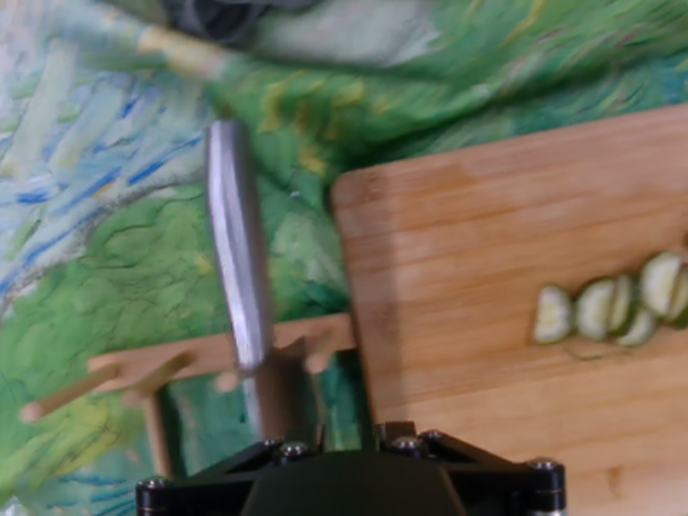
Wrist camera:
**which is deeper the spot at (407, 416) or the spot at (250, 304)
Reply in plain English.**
The spot at (407, 416), it's more distant.

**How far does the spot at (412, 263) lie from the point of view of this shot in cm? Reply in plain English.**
Close to 37.5 cm.

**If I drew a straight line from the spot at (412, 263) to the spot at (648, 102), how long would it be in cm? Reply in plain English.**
Around 16.9 cm.

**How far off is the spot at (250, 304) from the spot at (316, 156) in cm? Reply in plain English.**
About 11.4 cm, straight-line.

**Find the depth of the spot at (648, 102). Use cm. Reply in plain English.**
Looks like 38.1 cm.

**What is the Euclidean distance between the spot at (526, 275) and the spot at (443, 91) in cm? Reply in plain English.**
Roughly 11.6 cm in a straight line.

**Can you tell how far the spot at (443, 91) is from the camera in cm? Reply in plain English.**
About 36.7 cm from the camera.

